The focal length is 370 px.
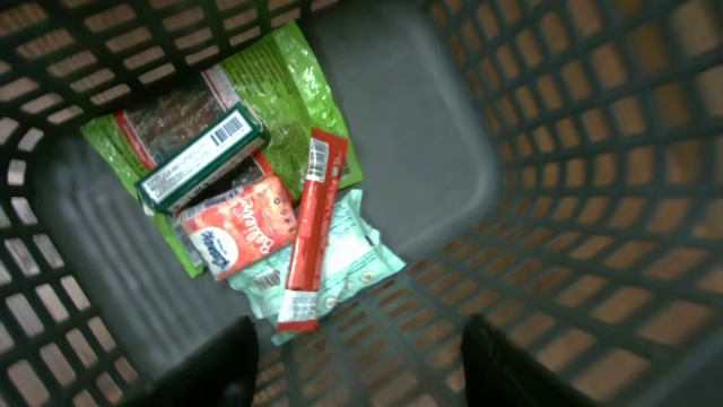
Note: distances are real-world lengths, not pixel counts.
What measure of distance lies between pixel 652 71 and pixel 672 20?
0.087 ft

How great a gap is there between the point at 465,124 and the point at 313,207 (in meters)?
0.172

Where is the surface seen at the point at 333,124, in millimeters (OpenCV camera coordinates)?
(-25, -67, 309)

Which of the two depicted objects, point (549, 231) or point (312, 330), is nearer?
point (549, 231)

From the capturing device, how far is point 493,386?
0.245 feet

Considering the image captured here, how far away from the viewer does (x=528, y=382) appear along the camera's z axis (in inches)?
2.43

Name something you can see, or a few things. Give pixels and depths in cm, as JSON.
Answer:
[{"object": "red stick sachet", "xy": [307, 232], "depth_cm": 27.5}, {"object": "green packet", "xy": [294, 85], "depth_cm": 29.7}, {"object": "red pouch", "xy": [243, 226], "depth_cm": 26.1}, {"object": "slim dark-green box", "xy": [202, 158], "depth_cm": 25.0}, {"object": "mint-green soft packet", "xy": [355, 266], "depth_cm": 29.4}]

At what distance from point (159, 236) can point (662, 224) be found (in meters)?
0.342

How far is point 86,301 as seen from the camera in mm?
265

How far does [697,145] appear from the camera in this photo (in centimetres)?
19.8

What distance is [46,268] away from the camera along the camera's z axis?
0.247m

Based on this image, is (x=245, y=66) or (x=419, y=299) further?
(x=245, y=66)

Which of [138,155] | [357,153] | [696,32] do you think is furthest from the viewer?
[357,153]

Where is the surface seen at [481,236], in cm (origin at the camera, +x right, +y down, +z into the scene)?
(9.9, 2.7, 30.5)

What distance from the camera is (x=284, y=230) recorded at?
0.885ft

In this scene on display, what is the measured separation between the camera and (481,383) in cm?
8.0

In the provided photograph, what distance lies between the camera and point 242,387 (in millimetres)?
84
